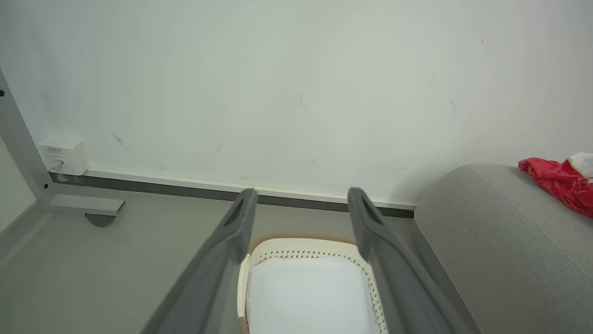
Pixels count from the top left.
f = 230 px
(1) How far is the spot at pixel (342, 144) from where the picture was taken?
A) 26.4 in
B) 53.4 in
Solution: A) 26.4 in
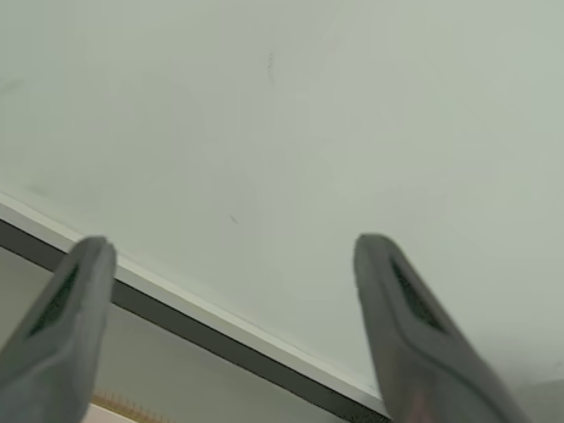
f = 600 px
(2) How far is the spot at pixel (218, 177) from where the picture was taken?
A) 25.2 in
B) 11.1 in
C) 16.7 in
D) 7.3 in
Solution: A) 25.2 in
